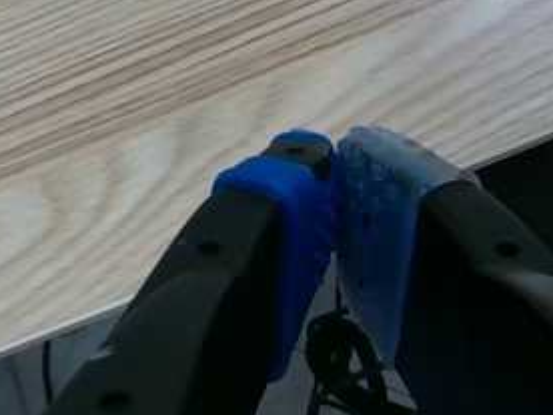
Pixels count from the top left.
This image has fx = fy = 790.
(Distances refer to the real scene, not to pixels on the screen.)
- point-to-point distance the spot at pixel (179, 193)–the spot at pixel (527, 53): 0.084 m.
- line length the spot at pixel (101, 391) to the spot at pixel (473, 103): 0.126 m.
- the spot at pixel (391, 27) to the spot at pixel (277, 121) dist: 0.034 m.
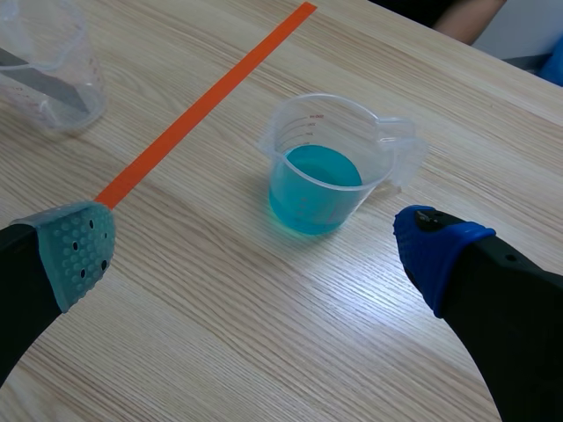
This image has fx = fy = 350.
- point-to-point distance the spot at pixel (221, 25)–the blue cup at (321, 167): 0.252 m.
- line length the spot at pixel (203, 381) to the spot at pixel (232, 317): 0.048 m.
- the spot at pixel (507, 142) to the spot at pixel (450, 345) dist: 0.249 m.
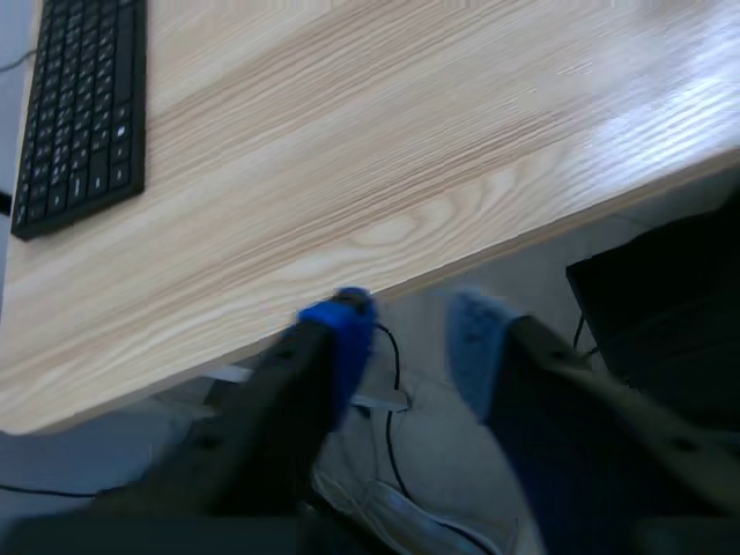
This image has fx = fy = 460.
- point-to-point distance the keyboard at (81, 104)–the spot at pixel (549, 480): 0.421 m.
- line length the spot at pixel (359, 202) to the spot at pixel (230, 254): 0.085 m.
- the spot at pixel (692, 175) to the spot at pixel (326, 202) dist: 0.172 m.
